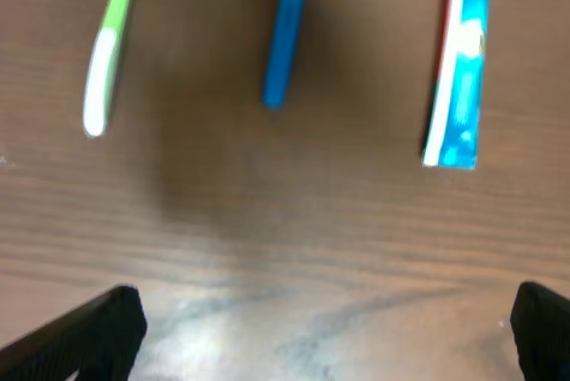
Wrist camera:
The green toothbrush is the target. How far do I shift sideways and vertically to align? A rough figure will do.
Lining the jaws up with the green toothbrush requires a translation of 102 millimeters to the left and 29 millimeters up.
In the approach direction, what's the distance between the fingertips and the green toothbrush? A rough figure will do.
Depth-wise, along the approach, the green toothbrush lies in front of the fingers by 110 millimeters.
